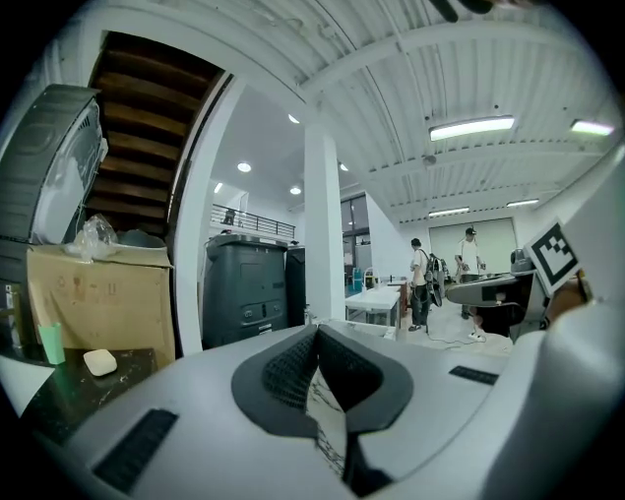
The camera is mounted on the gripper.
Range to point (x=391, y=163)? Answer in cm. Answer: It's roughly 225.6 cm from the lens.
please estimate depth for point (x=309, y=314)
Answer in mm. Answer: The depth is 701 mm.
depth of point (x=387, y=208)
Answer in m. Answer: Its depth is about 3.729 m.
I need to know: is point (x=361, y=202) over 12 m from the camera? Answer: No
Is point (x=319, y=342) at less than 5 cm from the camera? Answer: No
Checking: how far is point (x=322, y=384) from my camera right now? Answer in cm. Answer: The depth is 37.7 cm.
